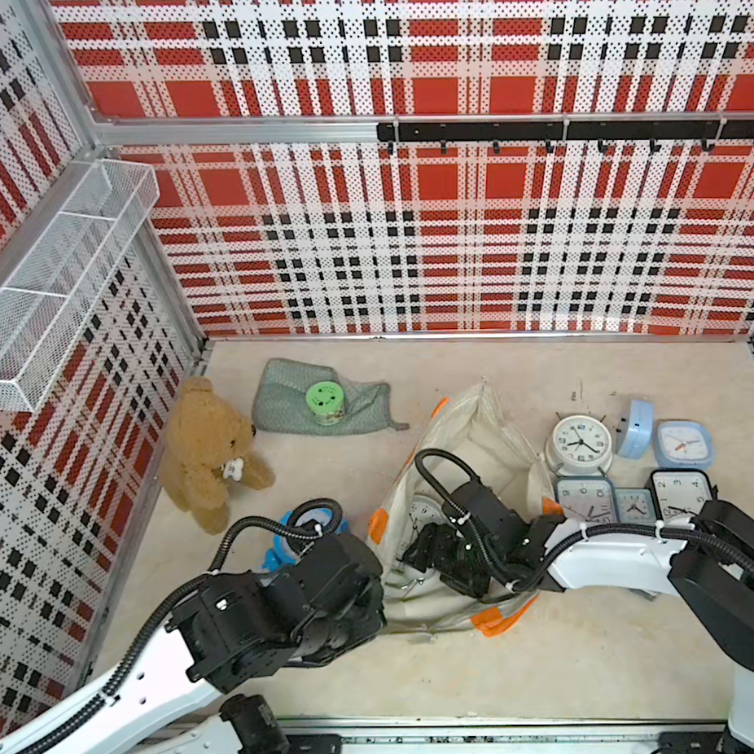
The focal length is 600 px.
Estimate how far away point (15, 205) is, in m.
0.771
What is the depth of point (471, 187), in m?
1.017
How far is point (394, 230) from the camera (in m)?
1.089
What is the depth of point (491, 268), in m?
1.166
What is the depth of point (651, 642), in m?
0.853
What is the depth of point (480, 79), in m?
0.874
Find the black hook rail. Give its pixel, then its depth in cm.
(709, 131), 90.6 cm
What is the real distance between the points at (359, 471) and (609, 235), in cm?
63.2
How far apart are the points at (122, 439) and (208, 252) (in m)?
0.371
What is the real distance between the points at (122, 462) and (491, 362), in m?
0.697
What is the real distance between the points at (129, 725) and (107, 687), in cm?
3.4
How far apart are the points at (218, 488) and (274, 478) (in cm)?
15.9
